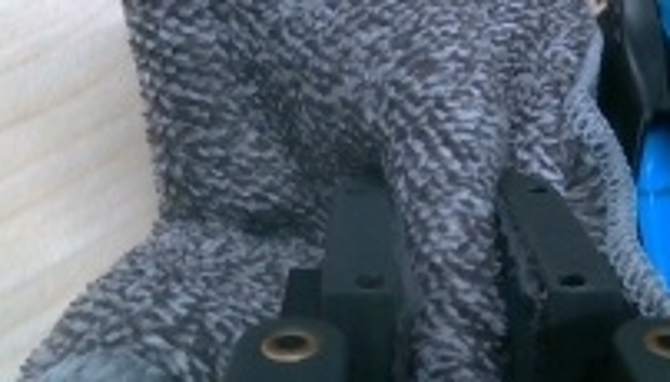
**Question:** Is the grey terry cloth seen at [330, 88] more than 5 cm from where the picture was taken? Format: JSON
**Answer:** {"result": true}

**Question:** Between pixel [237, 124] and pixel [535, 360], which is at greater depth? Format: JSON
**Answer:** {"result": "pixel [237, 124]"}

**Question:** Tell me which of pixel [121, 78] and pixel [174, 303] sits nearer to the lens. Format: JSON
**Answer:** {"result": "pixel [174, 303]"}

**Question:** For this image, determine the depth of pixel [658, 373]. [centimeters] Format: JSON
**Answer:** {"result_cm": 6.1}

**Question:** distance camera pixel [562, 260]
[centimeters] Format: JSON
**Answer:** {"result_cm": 7.2}

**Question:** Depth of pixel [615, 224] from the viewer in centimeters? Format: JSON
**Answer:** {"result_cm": 9.6}

